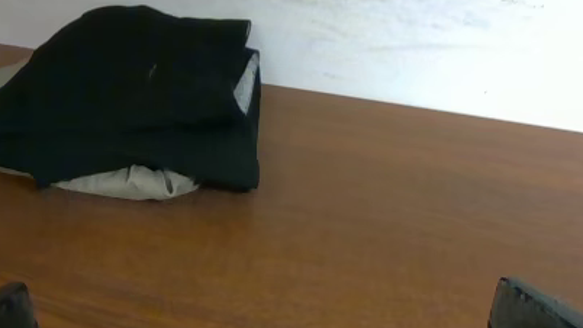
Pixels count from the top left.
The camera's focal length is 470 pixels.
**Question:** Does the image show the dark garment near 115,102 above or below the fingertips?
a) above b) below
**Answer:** a

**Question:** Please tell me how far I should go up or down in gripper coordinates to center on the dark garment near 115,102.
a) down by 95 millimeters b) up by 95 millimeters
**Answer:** a

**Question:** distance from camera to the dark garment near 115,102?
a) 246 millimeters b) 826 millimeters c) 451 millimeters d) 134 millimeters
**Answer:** c

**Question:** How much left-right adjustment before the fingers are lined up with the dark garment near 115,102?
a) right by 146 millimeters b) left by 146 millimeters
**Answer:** b

